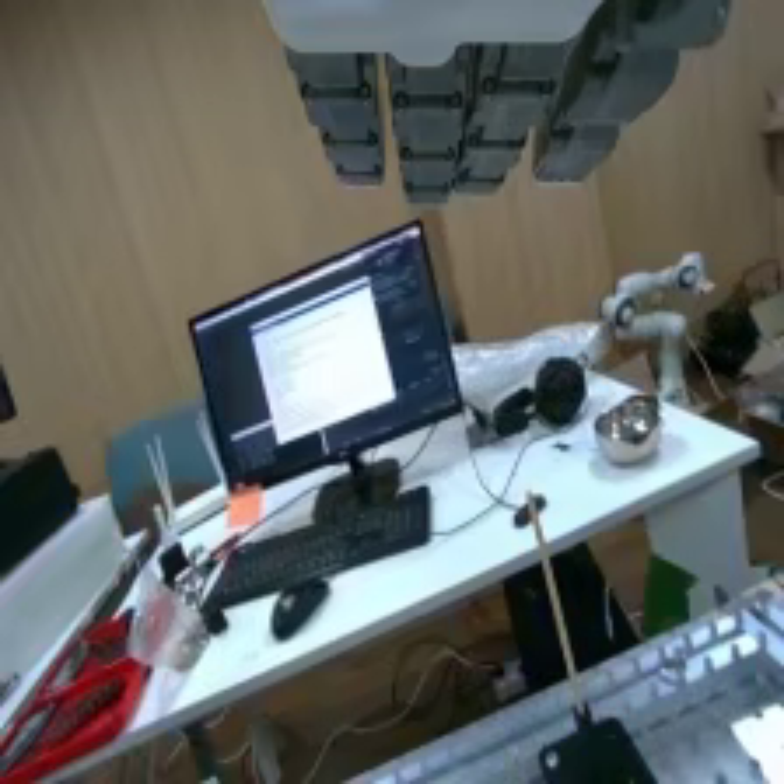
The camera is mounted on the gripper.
Prompt: The monitor — how long is it?
Response: 53.2 cm.

